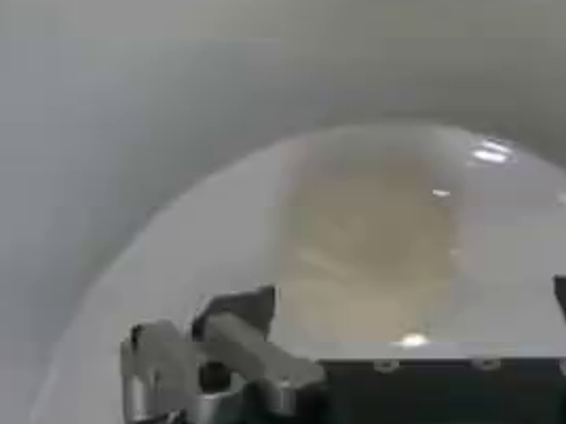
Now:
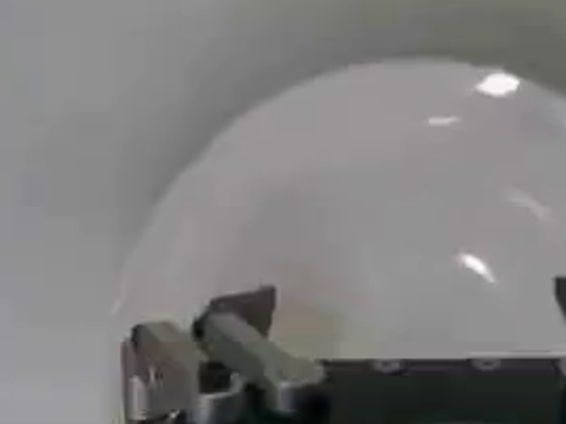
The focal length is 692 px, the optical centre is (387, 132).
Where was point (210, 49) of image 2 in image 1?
[147, 116]
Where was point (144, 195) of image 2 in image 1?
[67, 287]
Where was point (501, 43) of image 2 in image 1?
[473, 105]
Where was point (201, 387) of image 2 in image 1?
on the gripper
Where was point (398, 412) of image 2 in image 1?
on the gripper
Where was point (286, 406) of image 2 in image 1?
on the gripper
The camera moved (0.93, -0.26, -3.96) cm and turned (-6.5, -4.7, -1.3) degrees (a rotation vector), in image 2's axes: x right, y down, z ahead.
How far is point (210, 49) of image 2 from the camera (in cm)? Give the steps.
Match in image 1: (147, 116)
Lens distortion: small
With the camera's turn undone = (147, 116) rotated by (6.5, 4.7, 1.3) degrees = (208, 33)
Disparity in y = 33 - 49 = -16 px
Pixels from centre = 33 - 132 = -99 px
Depth = (focal length * move down - pixels from centre * move ahead) / disparity = (692 * (-0.26) - (-99) * (-3.96)) / (-16) = (-179.92 - 392.04) / (-16) = -571.96 / (-16) = 35.7 cm
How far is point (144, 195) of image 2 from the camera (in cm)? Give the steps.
Match in image 1: (67, 287)
Lens distortion: small
With the camera's turn undone = (67, 287) rotated by (6.5, 4.7, 1.3) degrees = (136, 196)
Disparity in x = 136 - 144 = -8 px, too small to triangulate
Depth ≈ 36.3 cm
